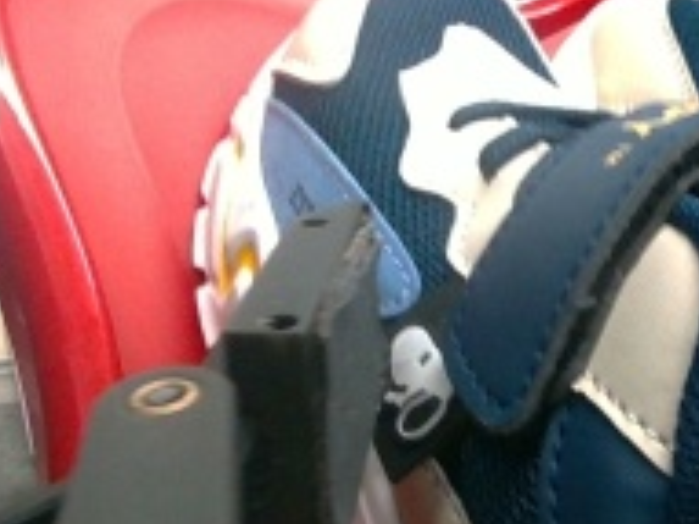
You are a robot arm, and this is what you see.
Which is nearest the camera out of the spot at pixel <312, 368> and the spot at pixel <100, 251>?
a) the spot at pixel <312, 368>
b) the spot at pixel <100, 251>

a)

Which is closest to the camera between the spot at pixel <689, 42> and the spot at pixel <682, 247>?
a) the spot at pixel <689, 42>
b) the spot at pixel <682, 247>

b)

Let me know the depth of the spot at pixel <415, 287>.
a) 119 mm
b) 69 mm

a)

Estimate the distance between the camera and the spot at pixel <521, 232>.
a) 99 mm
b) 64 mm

a)

